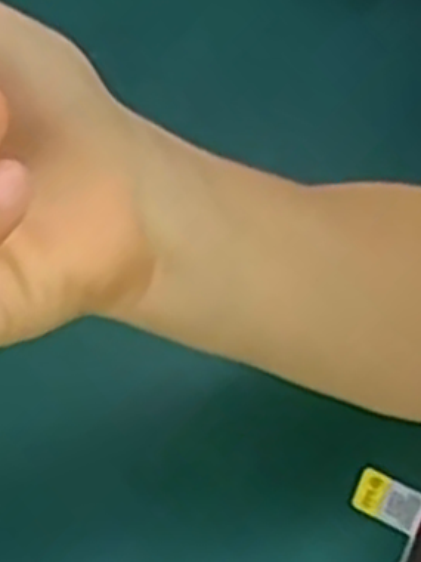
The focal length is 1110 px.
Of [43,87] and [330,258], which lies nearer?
[43,87]

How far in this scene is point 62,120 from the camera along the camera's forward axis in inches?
9.21

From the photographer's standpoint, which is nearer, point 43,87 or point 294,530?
point 43,87

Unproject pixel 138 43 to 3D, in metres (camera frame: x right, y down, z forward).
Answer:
(-0.037, -0.123, 0.568)

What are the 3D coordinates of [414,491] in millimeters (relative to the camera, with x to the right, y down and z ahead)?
(76, 79, 431)

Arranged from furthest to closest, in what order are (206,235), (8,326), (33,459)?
(33,459), (206,235), (8,326)

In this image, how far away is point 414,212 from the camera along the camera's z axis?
14.42 inches

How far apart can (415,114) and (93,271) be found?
354 millimetres

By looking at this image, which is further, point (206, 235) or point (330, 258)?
point (330, 258)

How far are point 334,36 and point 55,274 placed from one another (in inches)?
14.26

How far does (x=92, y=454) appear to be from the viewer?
1.329 ft

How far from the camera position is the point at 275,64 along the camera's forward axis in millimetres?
567

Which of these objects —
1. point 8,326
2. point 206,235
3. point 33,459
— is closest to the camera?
point 8,326

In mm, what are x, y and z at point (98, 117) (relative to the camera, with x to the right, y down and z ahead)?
(-25, -36, 243)

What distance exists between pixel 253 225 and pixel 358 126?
288 mm

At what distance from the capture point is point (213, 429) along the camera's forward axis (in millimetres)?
419

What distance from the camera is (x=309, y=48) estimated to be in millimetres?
563

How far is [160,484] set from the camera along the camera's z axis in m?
0.41

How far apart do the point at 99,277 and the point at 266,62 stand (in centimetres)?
35.0

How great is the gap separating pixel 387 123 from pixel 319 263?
0.857 feet

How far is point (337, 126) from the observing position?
571 millimetres

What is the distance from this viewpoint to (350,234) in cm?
34.1

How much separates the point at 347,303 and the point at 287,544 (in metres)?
0.12
